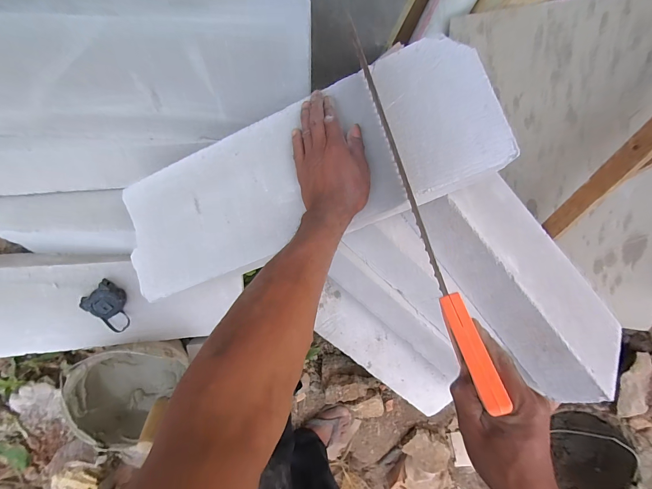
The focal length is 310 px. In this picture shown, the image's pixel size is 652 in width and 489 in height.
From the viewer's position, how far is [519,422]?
269 millimetres

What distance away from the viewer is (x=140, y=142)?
588 millimetres

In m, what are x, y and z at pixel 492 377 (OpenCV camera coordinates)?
(0.152, 0.121, 0.287)

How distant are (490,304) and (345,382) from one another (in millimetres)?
494

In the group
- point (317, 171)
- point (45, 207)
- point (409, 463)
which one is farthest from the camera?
point (409, 463)

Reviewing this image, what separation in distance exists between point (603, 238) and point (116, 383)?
1.130 metres

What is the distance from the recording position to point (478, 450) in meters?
0.289

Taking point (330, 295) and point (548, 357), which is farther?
point (330, 295)

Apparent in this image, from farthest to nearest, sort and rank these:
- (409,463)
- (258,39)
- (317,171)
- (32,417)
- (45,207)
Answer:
(409,463) → (32,417) → (45,207) → (258,39) → (317,171)

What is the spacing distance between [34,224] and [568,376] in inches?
39.56

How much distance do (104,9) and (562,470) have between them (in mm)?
1417

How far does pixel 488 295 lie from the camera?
55.5cm

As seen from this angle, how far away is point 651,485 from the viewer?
0.923m

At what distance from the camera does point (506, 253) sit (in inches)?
20.71

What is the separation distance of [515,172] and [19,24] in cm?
85.9

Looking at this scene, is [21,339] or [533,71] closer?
[533,71]

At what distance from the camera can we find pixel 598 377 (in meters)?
0.498

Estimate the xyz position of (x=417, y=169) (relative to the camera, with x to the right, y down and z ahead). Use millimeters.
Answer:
(122, -99, 418)

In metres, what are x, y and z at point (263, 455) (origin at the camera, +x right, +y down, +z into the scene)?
(-0.041, 0.138, 0.206)

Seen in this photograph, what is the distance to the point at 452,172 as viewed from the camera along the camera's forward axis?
16.04 inches

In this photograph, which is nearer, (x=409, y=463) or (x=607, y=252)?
(x=607, y=252)

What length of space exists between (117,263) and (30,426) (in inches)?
16.73

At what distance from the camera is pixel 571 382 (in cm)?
52.8
